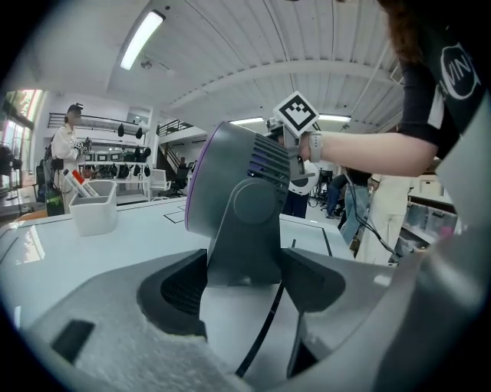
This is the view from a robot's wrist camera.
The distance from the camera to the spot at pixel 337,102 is 1.91 m.
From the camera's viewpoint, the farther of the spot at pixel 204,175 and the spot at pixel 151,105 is the spot at pixel 151,105.
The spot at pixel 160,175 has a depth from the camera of 2.56 m.
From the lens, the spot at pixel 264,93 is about 2.27 m away.
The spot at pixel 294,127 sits 0.17 m from the camera.
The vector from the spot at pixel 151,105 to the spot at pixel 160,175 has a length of 2.07 m.
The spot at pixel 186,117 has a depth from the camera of 3.37 m.
